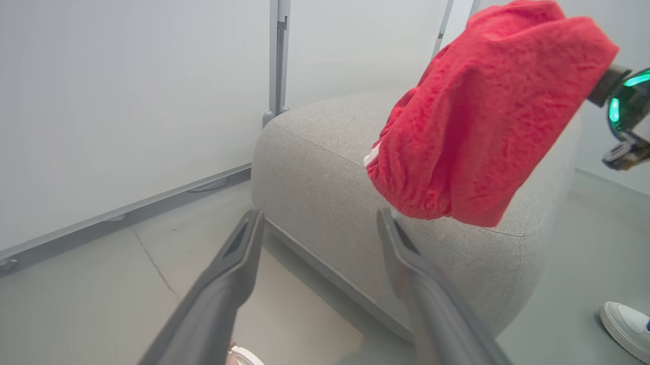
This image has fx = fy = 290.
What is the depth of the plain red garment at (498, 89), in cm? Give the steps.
True size: about 15.8 cm
Endpoints: (409, 216), (558, 6)
Apparent size = sqrt((558 - 409)^2 + (216 - 6)^2) = 257 px
Depth = focal length * true size / apparent size = 290 * 15.8 / 257 = 17.8 cm
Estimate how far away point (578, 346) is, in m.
0.566
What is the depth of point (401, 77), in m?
1.451
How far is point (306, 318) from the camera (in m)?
0.564
